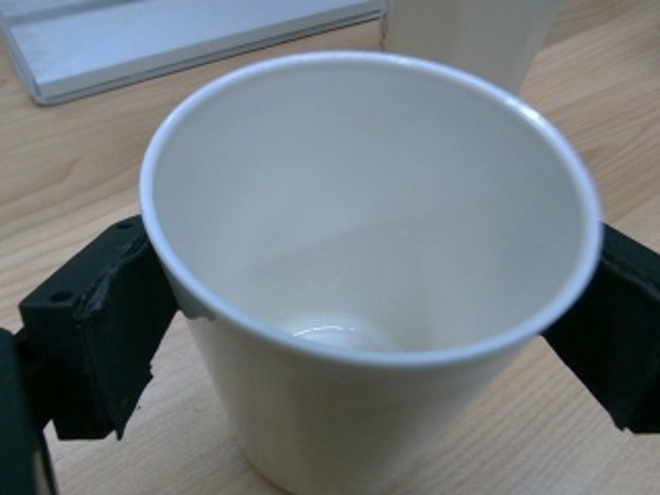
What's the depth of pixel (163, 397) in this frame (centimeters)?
Depth: 15.3 centimeters.
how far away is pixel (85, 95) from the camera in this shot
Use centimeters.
Somewhere near 25.6 centimeters.
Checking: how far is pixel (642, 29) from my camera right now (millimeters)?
Depth: 377 millimeters.
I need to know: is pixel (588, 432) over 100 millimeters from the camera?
yes
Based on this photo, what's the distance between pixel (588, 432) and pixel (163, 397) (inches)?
I get 5.8 inches.
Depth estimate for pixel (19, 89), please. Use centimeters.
It's roughly 25.8 centimeters from the lens.
